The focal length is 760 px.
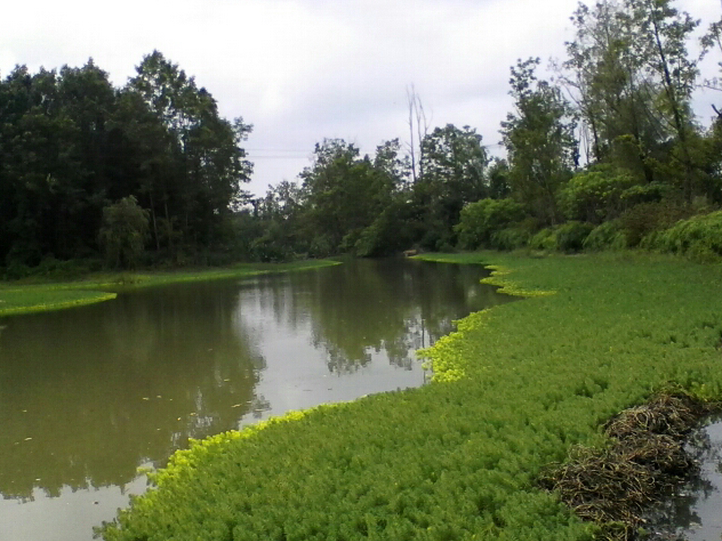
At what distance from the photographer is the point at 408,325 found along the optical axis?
55.5 feet

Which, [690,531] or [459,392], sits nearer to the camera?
[690,531]

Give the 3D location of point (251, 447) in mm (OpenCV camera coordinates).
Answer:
(-1024, 1653, 7082)

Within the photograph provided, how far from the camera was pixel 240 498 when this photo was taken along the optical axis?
18.6 feet

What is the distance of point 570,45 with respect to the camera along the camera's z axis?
42105 millimetres

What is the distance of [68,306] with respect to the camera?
2538 centimetres

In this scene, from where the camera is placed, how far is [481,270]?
36912 mm

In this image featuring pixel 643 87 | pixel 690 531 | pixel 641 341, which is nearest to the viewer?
pixel 690 531

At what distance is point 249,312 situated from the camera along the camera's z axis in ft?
73.0

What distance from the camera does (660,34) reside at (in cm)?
3227

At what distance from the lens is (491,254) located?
49.8 metres

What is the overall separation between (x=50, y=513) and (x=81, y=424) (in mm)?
2958

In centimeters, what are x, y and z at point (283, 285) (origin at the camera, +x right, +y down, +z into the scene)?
(-356, 69, 3503)

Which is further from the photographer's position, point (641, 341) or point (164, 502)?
point (641, 341)

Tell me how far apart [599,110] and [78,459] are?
122 ft

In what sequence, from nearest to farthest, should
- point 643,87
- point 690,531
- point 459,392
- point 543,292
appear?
1. point 690,531
2. point 459,392
3. point 543,292
4. point 643,87

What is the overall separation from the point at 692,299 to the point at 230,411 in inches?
349

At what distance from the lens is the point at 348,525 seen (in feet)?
16.6

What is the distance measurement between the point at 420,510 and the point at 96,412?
5936mm

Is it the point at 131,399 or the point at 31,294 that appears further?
the point at 31,294

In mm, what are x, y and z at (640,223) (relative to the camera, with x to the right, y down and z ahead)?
(10676, -1782, 29676)

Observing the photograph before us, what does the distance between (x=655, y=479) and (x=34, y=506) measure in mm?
5139

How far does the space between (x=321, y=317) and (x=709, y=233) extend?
11780 millimetres
